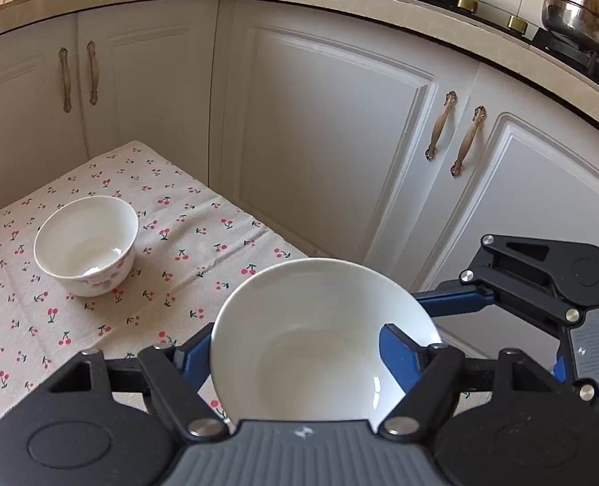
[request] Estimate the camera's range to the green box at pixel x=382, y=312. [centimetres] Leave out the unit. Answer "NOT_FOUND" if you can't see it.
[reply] NOT_FOUND
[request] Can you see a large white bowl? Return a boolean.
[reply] True
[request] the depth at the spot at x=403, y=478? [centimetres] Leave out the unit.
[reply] 4.1
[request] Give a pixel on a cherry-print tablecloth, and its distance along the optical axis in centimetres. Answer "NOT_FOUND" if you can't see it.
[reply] x=182, y=263, 32.6 cm
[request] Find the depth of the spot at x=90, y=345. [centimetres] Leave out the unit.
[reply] 24.1
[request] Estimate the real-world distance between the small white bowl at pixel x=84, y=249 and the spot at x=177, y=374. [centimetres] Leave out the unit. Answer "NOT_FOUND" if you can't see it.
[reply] 29.7
